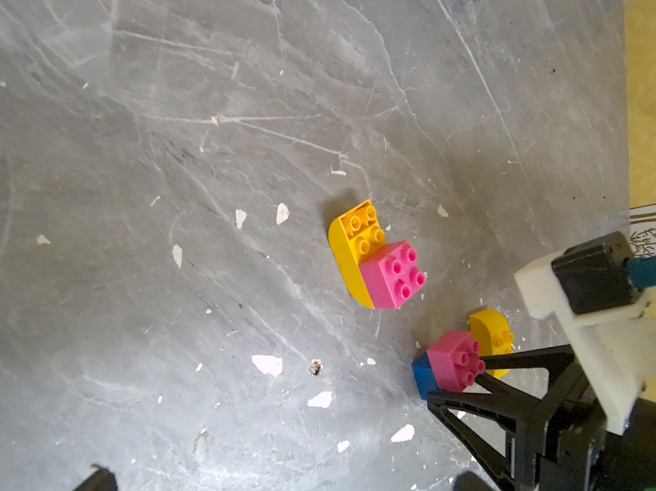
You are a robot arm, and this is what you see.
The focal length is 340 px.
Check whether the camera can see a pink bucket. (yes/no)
No.
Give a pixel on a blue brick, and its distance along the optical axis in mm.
[422, 376], 277 mm
